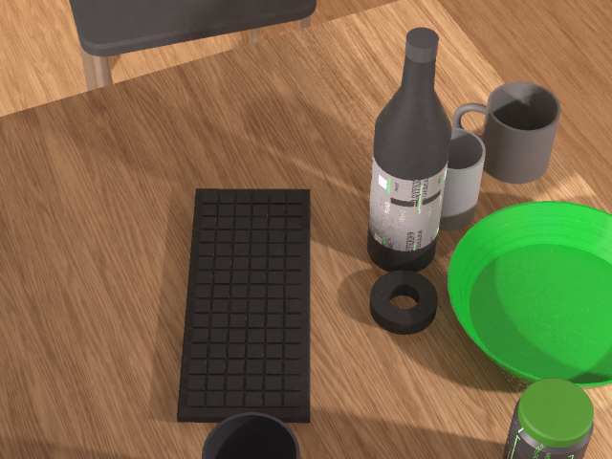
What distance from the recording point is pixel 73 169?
55.44 inches

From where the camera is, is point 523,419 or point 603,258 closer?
point 523,419

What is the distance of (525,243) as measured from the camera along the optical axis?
1330mm

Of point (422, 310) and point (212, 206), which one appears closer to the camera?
point (422, 310)

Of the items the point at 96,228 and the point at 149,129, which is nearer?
the point at 96,228

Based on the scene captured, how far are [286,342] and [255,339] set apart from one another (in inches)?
1.24

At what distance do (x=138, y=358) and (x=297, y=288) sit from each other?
0.181 m

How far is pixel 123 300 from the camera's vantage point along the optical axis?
128.5cm

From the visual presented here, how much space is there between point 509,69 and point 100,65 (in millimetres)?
1037

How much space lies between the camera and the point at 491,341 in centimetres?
124.8

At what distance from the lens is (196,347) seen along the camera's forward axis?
122.6 cm

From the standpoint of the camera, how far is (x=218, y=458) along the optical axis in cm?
109.6

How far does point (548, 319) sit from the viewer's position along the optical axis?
4.155 feet

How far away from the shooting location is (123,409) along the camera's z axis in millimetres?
1198

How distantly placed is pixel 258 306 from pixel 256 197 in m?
0.153

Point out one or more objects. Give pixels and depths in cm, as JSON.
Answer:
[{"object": "keyboard", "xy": [248, 307], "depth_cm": 126.3}]

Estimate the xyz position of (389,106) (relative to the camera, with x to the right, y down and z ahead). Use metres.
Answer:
(0.081, -0.119, 1.169)

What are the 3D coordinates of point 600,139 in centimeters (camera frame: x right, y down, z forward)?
(64.1, -19.7, 263.7)
